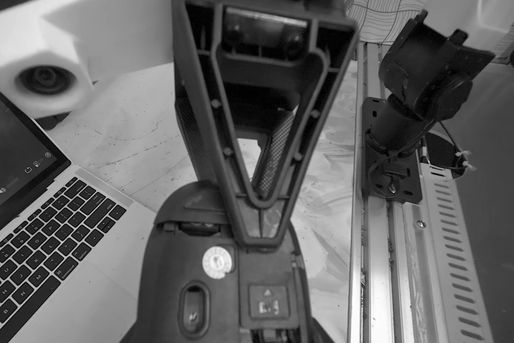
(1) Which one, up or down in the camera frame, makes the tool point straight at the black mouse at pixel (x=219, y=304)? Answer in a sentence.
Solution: Going by the hand-eye camera, the hand must shift toward the black mouse at pixel (x=219, y=304) up.
